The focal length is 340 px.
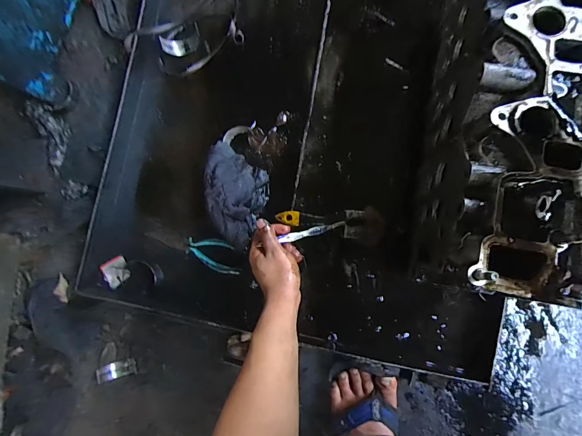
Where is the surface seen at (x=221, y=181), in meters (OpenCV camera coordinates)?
(-0.115, -0.060, 0.557)

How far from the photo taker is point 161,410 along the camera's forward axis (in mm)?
588

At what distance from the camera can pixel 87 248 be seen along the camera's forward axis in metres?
0.569

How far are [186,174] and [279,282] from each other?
283 millimetres

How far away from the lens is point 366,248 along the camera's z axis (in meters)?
0.567

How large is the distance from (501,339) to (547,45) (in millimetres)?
442

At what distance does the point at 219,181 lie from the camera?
1.822 feet

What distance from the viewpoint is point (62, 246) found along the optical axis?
61.5cm

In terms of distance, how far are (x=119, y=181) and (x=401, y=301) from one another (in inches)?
21.44

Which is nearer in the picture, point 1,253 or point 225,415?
point 225,415

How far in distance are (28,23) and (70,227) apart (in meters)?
0.358

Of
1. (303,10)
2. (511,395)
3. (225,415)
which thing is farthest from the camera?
(303,10)

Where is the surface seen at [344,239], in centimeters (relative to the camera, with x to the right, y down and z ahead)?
(9.0, 3.7, 56.9)

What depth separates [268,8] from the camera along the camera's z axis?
0.624 metres

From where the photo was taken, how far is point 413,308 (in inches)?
22.00

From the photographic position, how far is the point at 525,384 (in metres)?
0.544

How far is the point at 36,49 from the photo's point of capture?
1.959 ft

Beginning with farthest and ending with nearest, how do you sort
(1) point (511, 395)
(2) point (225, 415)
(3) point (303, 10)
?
(3) point (303, 10) → (1) point (511, 395) → (2) point (225, 415)

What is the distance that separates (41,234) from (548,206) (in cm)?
79.0

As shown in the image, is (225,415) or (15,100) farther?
(15,100)

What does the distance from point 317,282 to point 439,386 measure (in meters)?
0.261

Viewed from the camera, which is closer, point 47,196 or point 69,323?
point 69,323

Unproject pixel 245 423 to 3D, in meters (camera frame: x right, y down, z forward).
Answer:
(-0.046, 0.209, 0.341)
